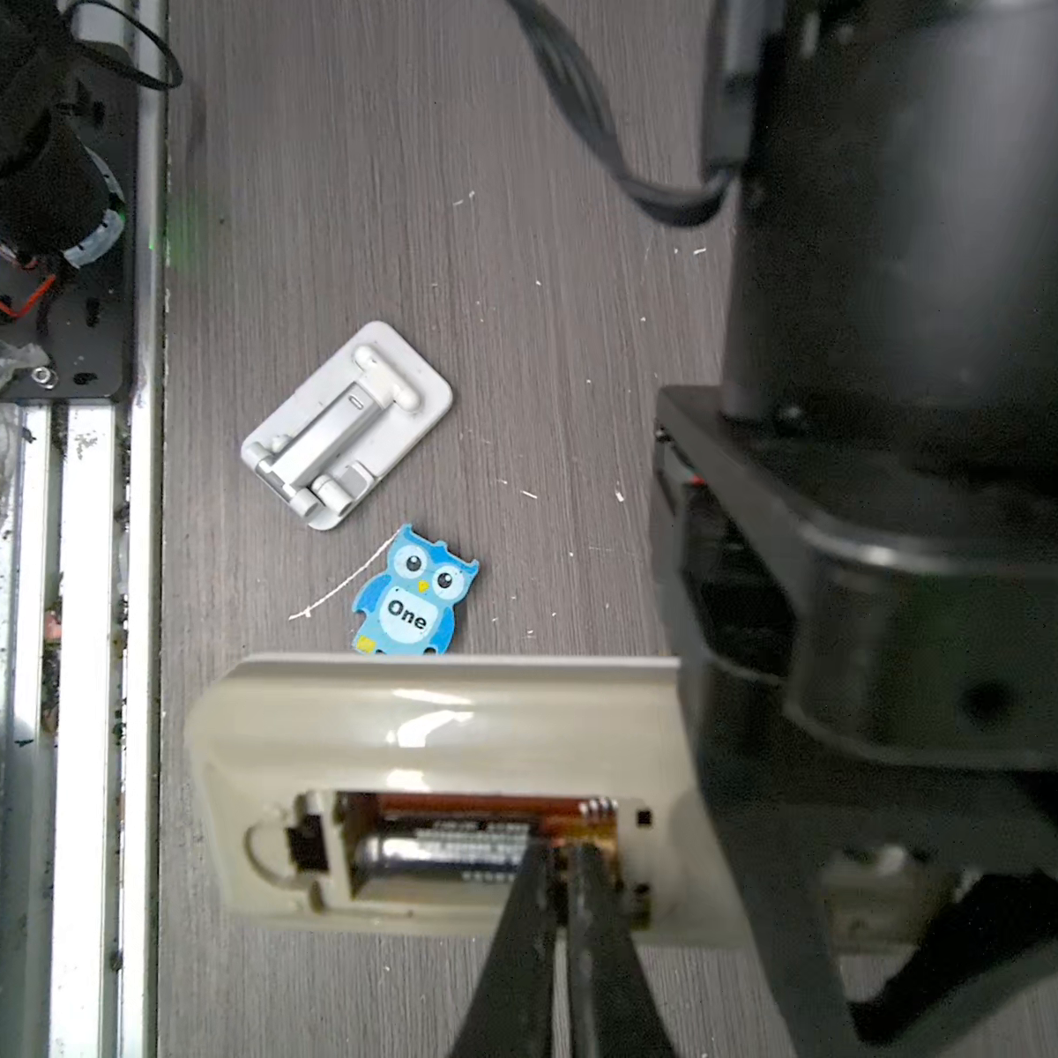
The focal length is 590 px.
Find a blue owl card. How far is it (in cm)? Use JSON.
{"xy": [413, 596], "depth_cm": 32.4}
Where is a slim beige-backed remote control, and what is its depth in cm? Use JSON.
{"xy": [433, 724], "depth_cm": 9.1}
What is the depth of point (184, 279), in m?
0.343
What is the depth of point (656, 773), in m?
0.090
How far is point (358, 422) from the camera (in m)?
0.330
